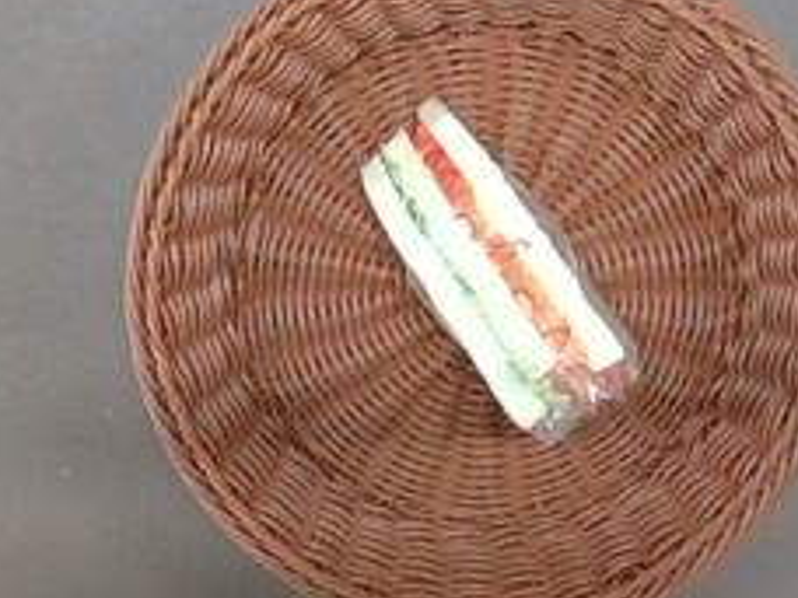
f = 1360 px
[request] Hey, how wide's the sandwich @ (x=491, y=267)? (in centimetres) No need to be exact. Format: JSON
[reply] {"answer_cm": 5}
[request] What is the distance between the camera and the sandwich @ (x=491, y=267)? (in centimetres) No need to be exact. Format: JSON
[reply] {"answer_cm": 51}
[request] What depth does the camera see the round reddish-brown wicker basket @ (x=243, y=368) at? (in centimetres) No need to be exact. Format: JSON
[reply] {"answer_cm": 59}
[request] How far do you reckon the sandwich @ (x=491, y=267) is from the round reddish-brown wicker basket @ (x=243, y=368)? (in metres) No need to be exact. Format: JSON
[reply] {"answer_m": 0.14}
